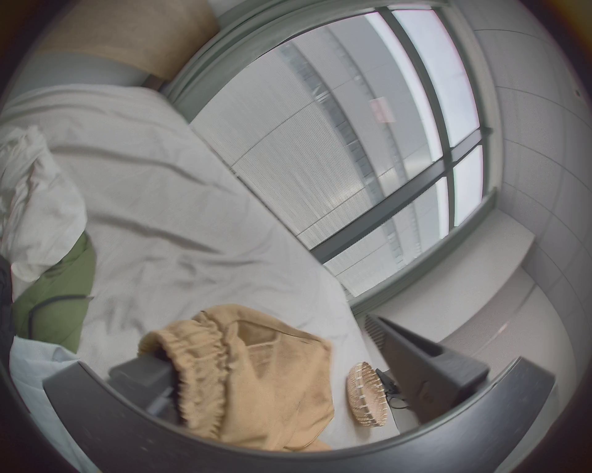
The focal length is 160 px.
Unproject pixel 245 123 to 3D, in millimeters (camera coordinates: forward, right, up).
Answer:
(807, -298, 675)

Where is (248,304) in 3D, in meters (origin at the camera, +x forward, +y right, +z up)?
(0.353, -0.111, -0.161)

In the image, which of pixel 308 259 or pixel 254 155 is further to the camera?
pixel 308 259

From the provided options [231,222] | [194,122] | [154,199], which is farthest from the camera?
[194,122]

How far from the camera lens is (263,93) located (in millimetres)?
729

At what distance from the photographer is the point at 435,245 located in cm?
146.5

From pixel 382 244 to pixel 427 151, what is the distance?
970mm

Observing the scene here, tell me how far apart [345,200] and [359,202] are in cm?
14.1

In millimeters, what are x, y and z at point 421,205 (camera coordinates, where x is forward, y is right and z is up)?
(1281, 1221, 300)

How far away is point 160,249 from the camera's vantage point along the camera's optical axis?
0.776 ft

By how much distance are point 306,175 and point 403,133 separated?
0.87 metres

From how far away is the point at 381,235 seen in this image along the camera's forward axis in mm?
1365

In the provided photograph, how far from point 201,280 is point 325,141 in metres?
1.05

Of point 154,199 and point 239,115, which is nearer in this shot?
point 154,199

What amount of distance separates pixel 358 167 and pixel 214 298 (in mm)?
1196

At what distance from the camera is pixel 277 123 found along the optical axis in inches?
33.19

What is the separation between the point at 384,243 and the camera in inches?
55.77

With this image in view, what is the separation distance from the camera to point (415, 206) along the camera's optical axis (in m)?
1.27

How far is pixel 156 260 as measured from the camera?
0.22 metres

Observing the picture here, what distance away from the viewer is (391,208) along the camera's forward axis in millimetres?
1198

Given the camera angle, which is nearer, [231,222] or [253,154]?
[231,222]

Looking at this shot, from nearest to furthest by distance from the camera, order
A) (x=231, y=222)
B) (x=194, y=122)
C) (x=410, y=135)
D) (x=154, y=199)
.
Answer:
(x=154, y=199) < (x=231, y=222) < (x=194, y=122) < (x=410, y=135)

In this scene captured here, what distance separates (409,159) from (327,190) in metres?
0.80
